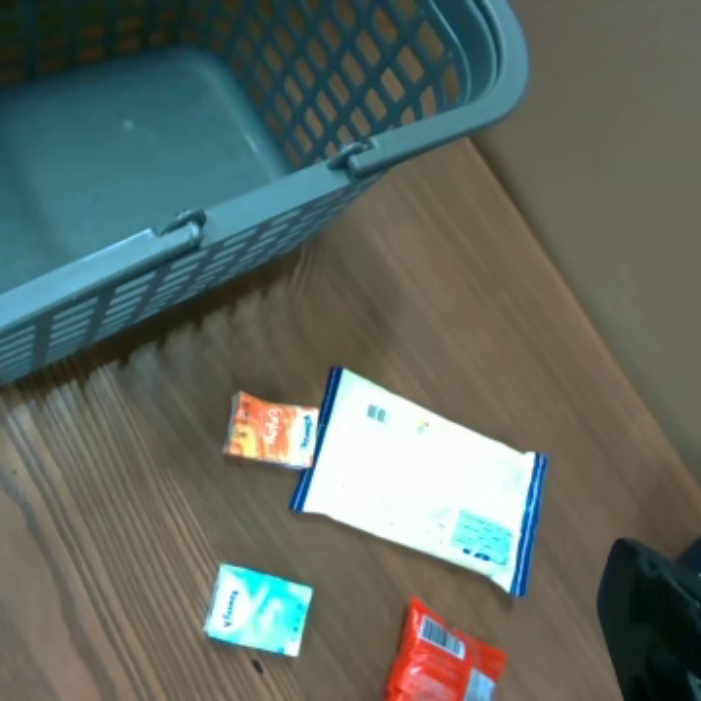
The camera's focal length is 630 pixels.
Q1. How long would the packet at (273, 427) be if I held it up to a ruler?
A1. Approximately 7.3 centimetres.

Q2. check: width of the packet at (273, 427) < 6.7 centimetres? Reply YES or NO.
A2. YES.

